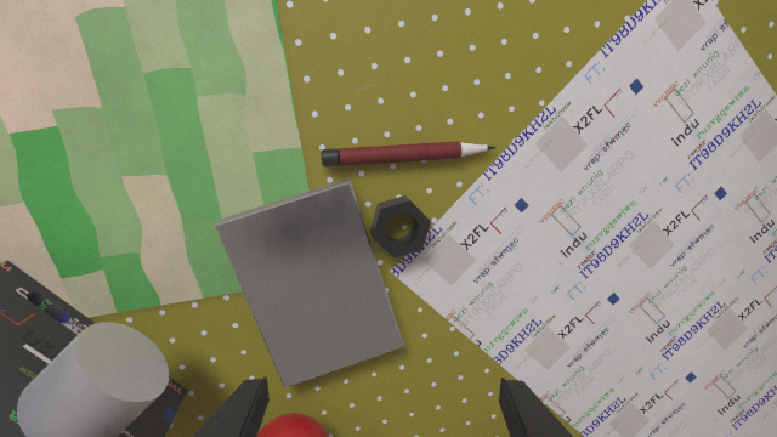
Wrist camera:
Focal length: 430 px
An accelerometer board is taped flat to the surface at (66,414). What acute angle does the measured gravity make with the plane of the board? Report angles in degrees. About 82 deg.
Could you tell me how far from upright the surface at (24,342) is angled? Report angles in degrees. About 0 deg.
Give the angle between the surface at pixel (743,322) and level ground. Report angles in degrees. About 0 deg.
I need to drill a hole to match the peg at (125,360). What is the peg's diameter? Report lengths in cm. About 4 cm.
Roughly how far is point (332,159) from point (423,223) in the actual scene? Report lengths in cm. About 5 cm.
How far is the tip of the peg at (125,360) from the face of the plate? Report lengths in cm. About 3 cm.
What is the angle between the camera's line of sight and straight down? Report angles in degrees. About 16 deg.
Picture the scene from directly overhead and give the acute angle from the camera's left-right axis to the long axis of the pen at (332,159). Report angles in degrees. About 3 deg.
